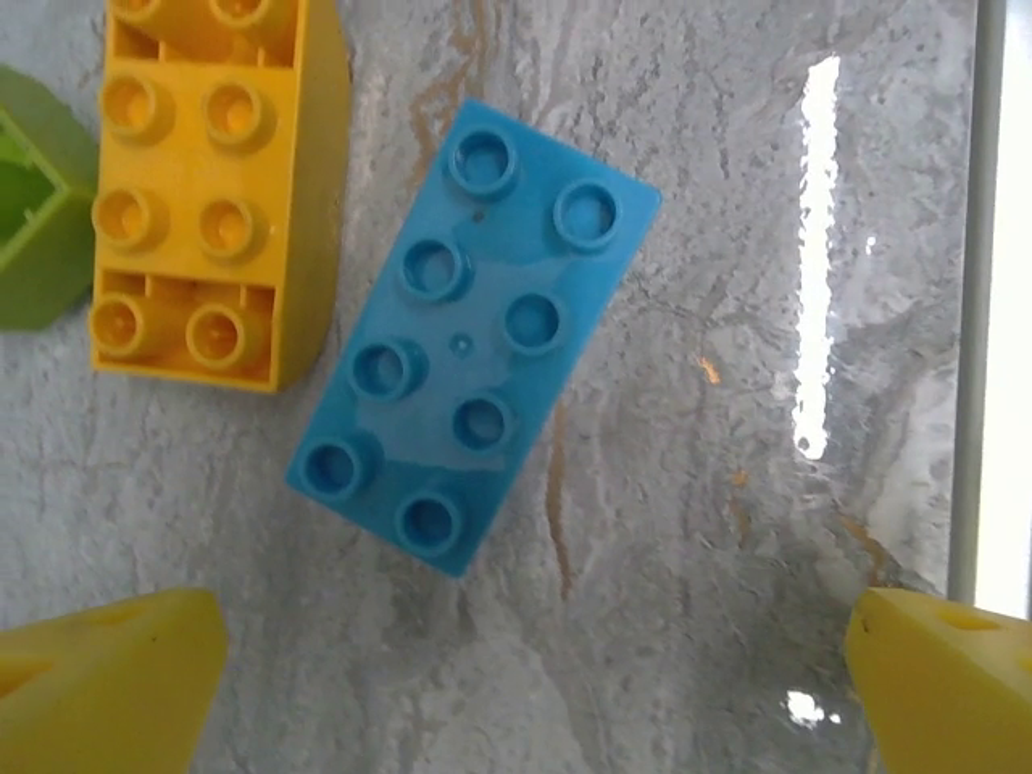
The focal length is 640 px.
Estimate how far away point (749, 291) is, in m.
0.104
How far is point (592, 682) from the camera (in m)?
0.113
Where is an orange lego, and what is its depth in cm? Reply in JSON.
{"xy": [218, 186], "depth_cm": 9.3}
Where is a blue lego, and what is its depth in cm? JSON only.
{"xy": [473, 334], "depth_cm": 9.1}
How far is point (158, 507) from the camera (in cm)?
12.0
